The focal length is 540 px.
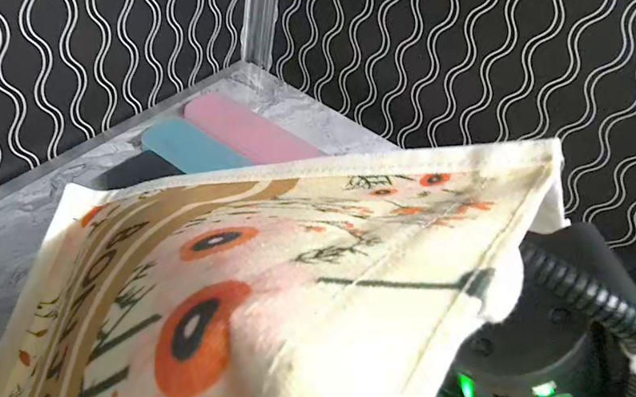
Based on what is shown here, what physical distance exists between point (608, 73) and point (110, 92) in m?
0.605

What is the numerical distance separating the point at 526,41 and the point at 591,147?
0.146 meters

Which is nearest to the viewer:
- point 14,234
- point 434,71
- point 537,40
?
point 14,234

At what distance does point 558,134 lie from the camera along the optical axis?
686mm

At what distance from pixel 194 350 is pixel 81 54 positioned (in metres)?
0.606

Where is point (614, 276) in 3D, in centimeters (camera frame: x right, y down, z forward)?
(8.8, 2.2, 15.8)

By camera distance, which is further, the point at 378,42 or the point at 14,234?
the point at 378,42

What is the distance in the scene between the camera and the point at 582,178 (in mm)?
690

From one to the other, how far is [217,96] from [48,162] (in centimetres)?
23.8

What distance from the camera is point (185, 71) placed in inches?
31.87

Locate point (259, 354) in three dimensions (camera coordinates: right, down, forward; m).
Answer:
(-0.012, 0.030, 0.107)

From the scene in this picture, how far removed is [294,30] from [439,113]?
0.268 m

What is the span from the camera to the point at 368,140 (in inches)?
30.76

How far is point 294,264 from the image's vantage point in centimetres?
13.6

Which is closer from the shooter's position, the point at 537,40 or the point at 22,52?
the point at 22,52

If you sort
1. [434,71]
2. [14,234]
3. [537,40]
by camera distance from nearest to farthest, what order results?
[14,234] → [537,40] → [434,71]

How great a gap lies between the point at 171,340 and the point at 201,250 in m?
0.032

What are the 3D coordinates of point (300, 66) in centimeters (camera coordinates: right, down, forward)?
(-2.9, -20.1, 89.8)

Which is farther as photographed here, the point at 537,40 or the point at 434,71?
the point at 434,71

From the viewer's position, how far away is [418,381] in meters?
0.092

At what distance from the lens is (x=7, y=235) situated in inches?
21.49

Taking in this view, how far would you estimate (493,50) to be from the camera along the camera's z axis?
692mm

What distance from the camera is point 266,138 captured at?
28.24 inches
